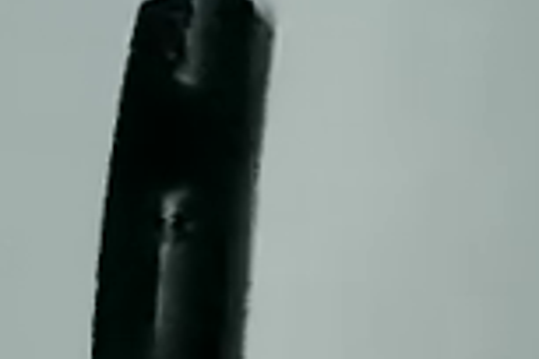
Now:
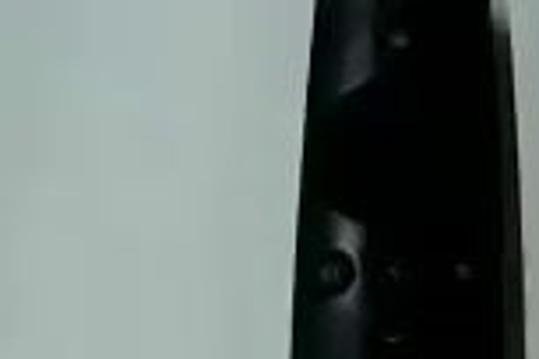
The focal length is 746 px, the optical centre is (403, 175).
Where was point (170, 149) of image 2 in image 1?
out of view
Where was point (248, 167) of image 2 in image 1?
out of view
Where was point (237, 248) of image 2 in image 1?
out of view
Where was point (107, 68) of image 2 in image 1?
out of view
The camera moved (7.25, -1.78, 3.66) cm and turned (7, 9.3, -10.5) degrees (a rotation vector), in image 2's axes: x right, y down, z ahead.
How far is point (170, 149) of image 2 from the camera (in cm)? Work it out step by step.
Match in image 1: out of view, so can't triangulate
Estimated depth ≈ 16.0 cm
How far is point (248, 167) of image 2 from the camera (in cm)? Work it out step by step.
Match in image 1: out of view, so can't triangulate
Estimated depth ≈ 15.8 cm
